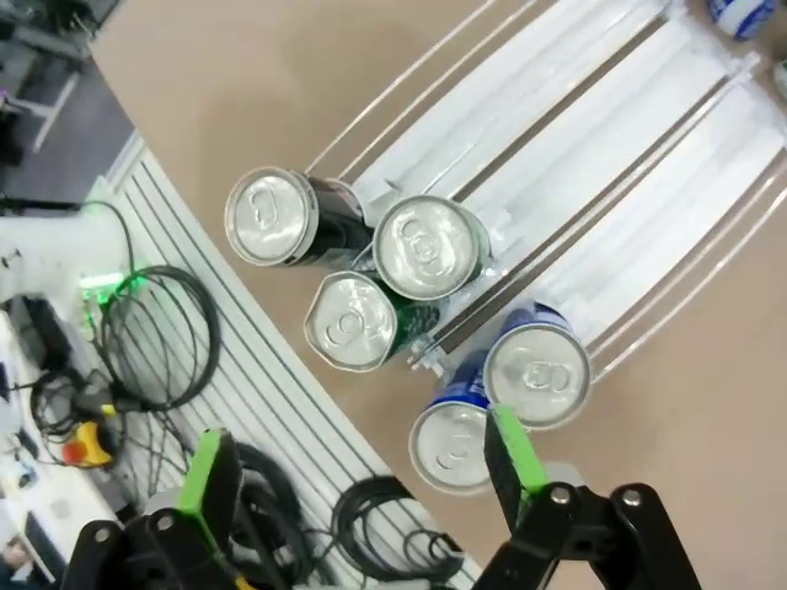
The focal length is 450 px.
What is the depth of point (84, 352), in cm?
68.7
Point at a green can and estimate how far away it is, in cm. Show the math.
Location: (359, 322)
Opposite edges: (345, 369), (388, 286)
Apparent size = √((388 − 345)² + (369 − 286)²) = 93 px
Real size ≈ 4.8 cm
Depth = focal length × real size ÷ apparent size = 450 × 4.8 ÷ 93 = 23.2 cm
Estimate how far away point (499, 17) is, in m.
0.318
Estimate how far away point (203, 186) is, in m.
0.416
